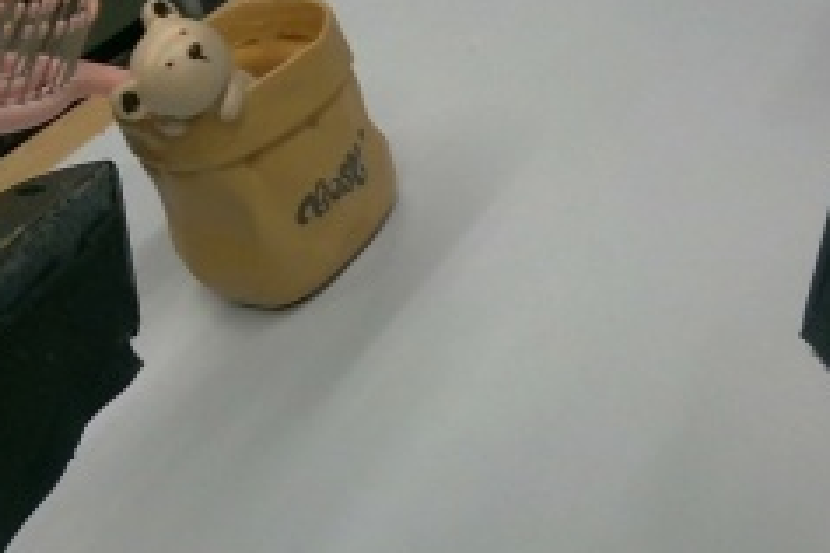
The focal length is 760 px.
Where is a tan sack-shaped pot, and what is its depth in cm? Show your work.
Location: (274, 173)
Edge pixels: (161, 200), (366, 109)
Span in the image = √((366 - 161)² + (200 - 109)²) = 224 px
Physical span ≈ 7.2 cm
Distance = focal length × physical span / span in the image = 760 × 7.2 / 224 = 24.4 cm
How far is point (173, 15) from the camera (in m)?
0.208
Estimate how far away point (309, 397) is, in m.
0.229
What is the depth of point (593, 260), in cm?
24.0
